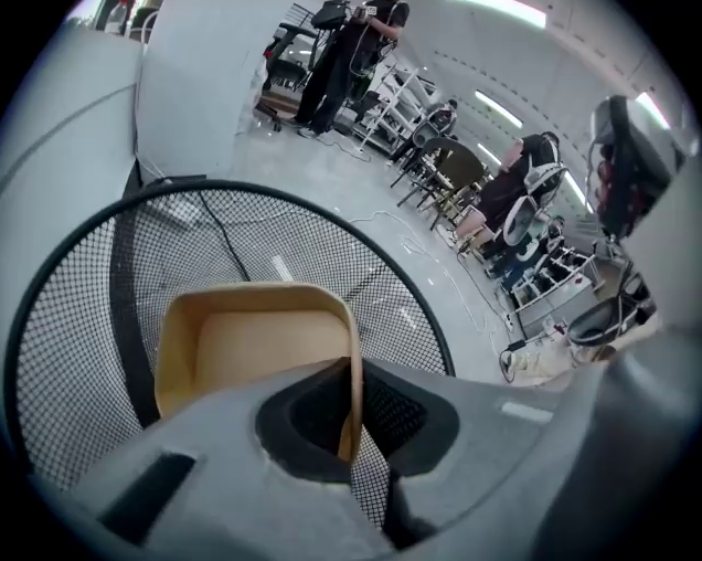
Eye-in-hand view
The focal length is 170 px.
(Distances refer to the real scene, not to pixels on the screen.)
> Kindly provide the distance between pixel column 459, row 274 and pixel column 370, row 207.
About 34.7 inches.
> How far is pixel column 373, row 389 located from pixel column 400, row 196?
About 67.7 inches.
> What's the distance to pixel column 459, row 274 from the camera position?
About 46.3 inches.
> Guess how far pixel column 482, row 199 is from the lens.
About 45.5 inches.
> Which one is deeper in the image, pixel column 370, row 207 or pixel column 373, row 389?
Pixel column 370, row 207.
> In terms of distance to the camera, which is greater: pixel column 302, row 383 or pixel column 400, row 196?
Pixel column 400, row 196.
